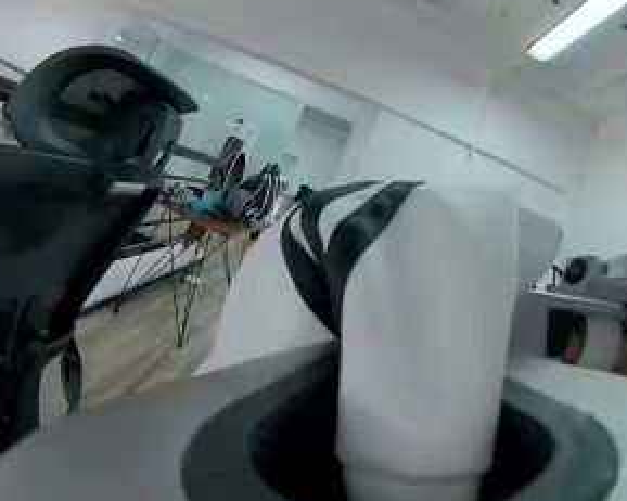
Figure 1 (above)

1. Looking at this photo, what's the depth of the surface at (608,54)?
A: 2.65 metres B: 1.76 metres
B
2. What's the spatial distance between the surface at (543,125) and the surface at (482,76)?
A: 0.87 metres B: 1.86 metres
A
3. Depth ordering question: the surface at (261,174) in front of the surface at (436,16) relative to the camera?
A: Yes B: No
A
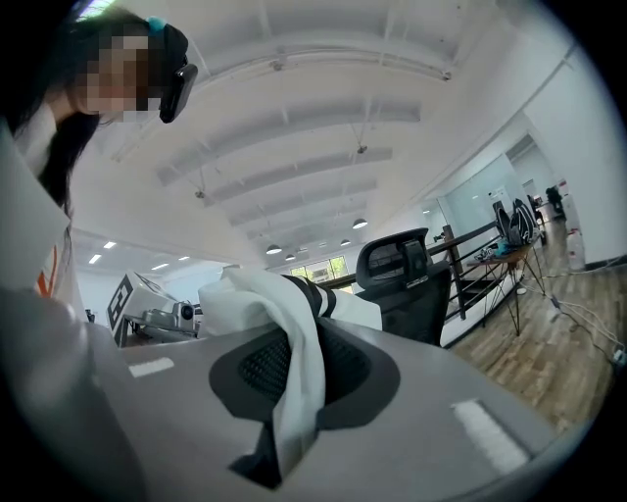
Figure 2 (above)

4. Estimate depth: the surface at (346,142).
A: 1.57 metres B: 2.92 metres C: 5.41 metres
B
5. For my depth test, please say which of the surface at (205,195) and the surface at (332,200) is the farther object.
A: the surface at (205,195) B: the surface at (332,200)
B
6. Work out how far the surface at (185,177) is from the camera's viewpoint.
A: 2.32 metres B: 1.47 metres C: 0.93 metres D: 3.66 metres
A
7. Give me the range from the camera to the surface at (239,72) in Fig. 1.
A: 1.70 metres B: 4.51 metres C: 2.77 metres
B
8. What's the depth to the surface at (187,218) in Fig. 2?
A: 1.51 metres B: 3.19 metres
B
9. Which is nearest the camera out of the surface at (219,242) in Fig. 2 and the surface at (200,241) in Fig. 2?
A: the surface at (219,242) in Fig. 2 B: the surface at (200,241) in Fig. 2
B
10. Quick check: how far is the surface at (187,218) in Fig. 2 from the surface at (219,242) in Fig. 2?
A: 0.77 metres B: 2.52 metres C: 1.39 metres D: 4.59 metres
C
